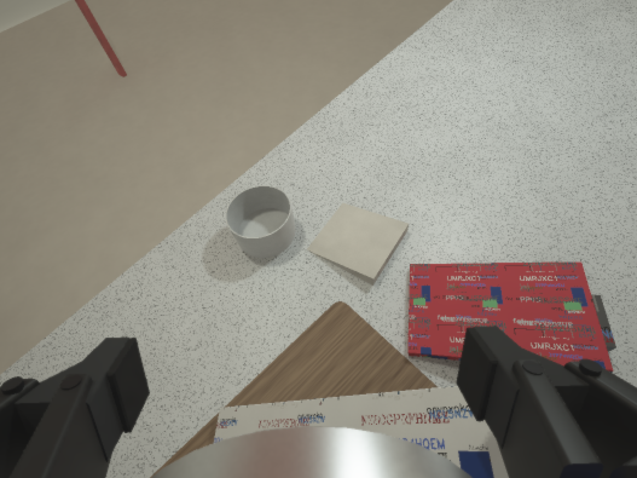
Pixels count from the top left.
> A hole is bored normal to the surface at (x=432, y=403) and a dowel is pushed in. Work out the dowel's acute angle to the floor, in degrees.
Around 52 degrees
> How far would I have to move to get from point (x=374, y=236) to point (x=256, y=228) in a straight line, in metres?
Around 0.135 meters
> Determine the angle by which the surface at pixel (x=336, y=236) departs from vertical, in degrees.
Around 80 degrees
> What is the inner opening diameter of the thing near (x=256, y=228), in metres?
Around 0.069 meters
